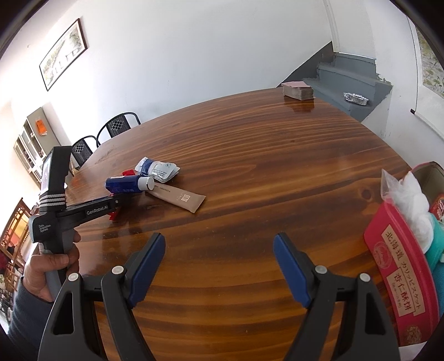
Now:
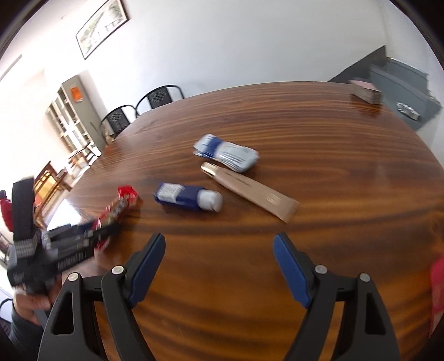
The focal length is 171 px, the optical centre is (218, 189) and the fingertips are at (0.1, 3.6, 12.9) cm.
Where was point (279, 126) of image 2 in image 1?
[204, 140]
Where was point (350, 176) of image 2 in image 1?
[259, 168]
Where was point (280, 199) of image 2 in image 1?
[191, 197]
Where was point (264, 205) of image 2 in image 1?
[178, 203]
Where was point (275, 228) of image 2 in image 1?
[189, 219]
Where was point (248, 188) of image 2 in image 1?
[168, 193]
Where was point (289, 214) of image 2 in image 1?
[197, 206]
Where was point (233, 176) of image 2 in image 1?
[158, 186]
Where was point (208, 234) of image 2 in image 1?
[142, 231]
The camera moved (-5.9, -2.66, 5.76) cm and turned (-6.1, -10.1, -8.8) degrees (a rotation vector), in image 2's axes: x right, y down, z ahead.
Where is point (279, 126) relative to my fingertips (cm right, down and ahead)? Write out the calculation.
Match in image 1: (204, 140)
Lens distortion: too large to triangulate
Estimated depth ≈ 28.5 cm
Right of the camera ≈ 11.1 cm
Down from the camera ≈ -11.6 cm
Offset = (right, down, depth) − fingertips = (11.1, -11.6, 28.5) − (0.1, 3.6, 12.9) = (11.0, -15.2, 15.6) cm
Is that point where the fingertips would close? no
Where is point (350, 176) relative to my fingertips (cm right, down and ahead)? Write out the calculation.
Match in image 1: (259, 168)
Lens distortion: too large to triangulate
Estimated depth ≈ 16.7 cm
Right of the camera ≈ 16.5 cm
Down from the camera ≈ -1.7 cm
Offset = (right, down, depth) − fingertips = (16.5, -1.7, 16.7) − (0.1, 3.6, 12.9) = (16.4, -5.3, 3.8) cm
Is that point where the fingertips would close? no
